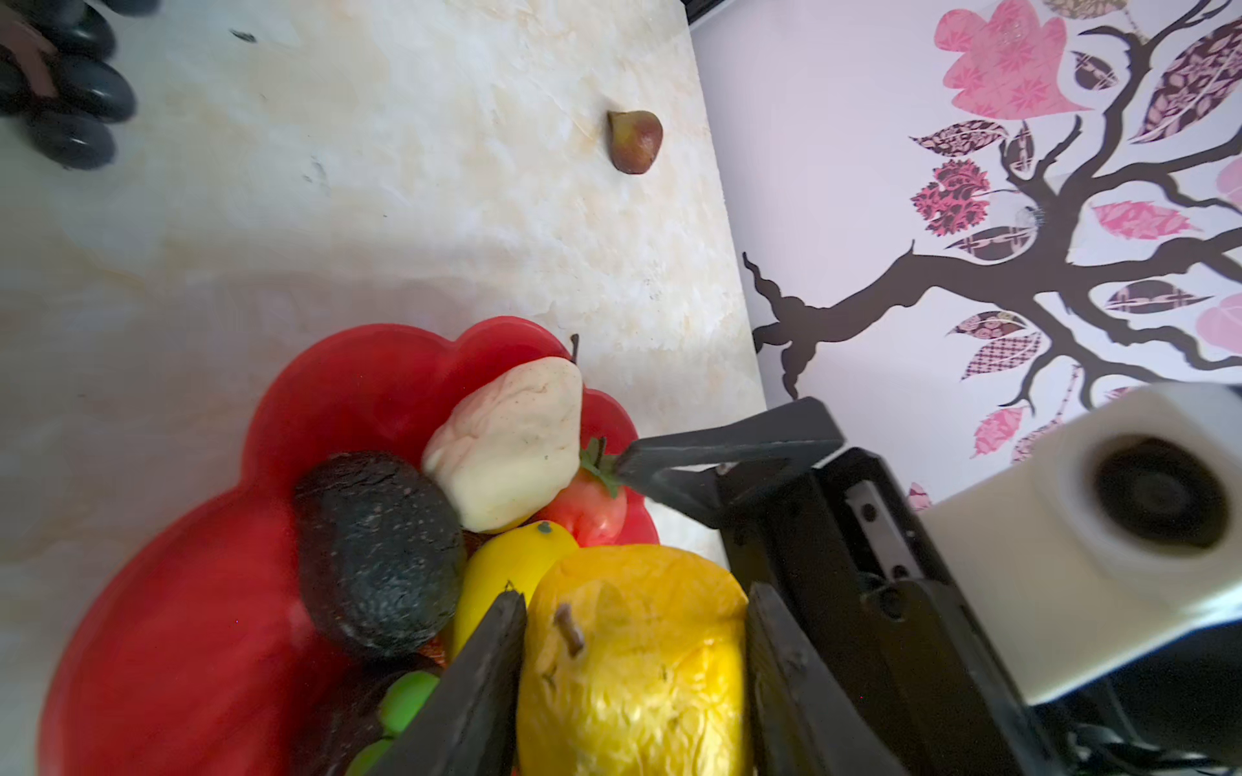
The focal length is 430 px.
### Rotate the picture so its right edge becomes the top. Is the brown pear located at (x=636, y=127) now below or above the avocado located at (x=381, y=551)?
above

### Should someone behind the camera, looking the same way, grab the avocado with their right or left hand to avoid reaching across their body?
left

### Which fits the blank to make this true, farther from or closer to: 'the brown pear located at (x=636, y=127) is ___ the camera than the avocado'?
farther from

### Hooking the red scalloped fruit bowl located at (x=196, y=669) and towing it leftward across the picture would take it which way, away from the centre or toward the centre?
away from the centre

